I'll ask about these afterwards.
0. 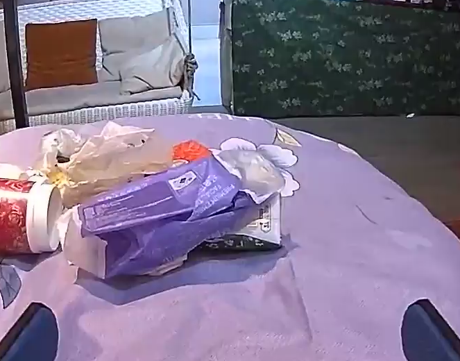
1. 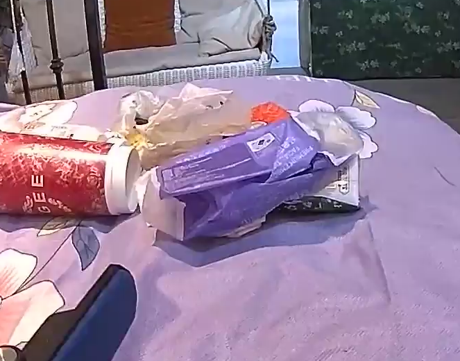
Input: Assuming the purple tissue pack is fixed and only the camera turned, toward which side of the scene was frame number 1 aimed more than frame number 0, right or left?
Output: left
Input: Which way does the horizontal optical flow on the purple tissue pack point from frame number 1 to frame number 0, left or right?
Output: left
